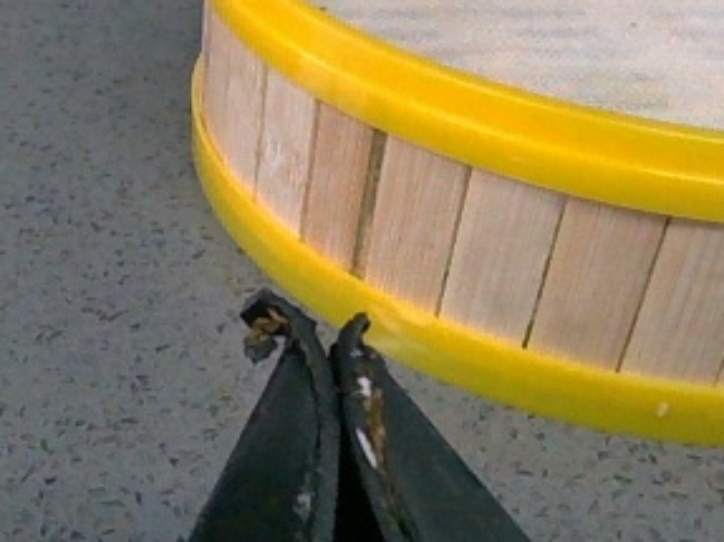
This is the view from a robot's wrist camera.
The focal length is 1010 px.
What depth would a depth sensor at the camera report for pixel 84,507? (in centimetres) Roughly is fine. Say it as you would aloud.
eighteen centimetres
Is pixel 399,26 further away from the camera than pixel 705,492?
yes
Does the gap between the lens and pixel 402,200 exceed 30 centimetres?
no
